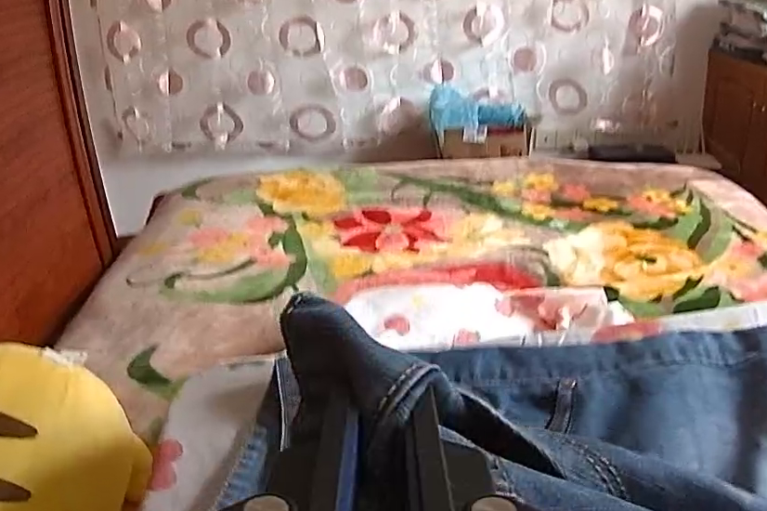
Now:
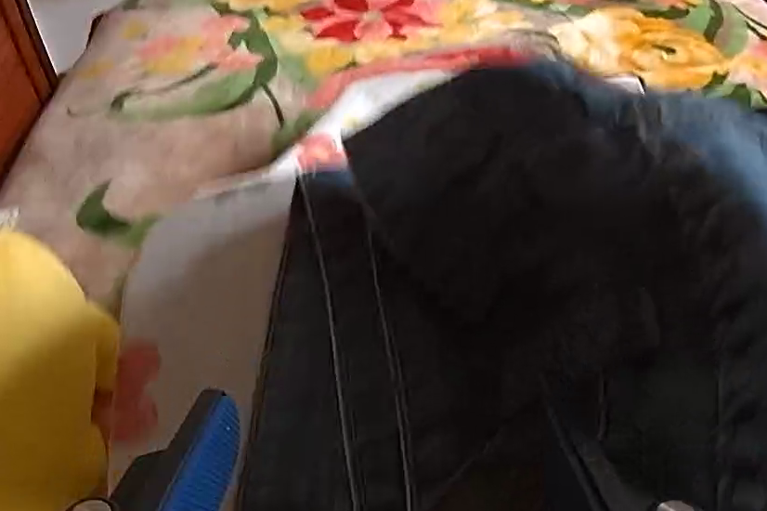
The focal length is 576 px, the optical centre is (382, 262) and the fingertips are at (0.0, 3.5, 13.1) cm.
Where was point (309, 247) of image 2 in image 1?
[277, 409]
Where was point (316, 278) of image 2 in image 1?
[278, 431]
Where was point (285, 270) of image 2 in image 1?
[258, 423]
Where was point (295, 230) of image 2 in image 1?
[270, 396]
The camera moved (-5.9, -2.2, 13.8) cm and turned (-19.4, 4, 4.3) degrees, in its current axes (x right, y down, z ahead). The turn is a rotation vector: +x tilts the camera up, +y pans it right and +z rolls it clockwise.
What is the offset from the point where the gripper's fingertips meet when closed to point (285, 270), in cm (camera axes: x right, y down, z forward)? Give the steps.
In image 1: (258, 423)
Lens distortion: small
Without the rotation = (258, 423) rotated by (19.4, -4, -4.3) degrees = (225, 235)
Shift in x = 225 - 285 = -60 px
Pixels from centre = 225 - 382 = -157 px
Depth = (focal length * move right - pixels from centre * move ahead) / shift = (576 * (-5.9) - (-157) * 13.8) / (-60) = (-3398.4 - (-2166.6)) / (-60) = -1231.8 / (-60) = 20.5 cm
Right of the camera = (x - centre x) * depth / focal length = (285 - 382) * 20.5 / 576 = -3.5 cm
Down from the camera = (y - centre y) * depth / focal length = (270 - 262) * 20.5 / 576 = 0.3 cm
Offset = (right, down, depth) - fingertips = (-3.5, 0.3, 20.5) - (0.0, 3.5, 13.1) = (-3.5, -3.2, 7.4) cm
Would closing now pinch that exact spot? no
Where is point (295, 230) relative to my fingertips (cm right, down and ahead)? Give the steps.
In image 1: (270, 396)
Lens distortion: small
Without the rotation = (270, 396) rotated by (19.4, -4, -4.3) degrees = (233, 208)
Shift in x = 233 - 295 = -62 px
Pixels from centre = 233 - 382 = -149 px
Depth = (focal length * move right - pixels from centre * move ahead) / shift = (576 * (-5.9) - (-149) * 13.8) / (-62) = (-3398.4 - (-2056.2)) / (-62) = -1342.2 / (-62) = 21.6 cm
Right of the camera = (x - centre x) * depth / focal length = (295 - 382) * 21.6 / 576 = -3.3 cm
Down from the camera = (y - centre y) * depth / focal length = (230 - 262) * 21.6 / 576 = -1.2 cm
Offset = (right, down, depth) - fingertips = (-3.3, -1.2, 21.6) - (0.0, 3.5, 13.1) = (-3.3, -4.7, 8.5) cm
Would closing now pinch that exact spot? no
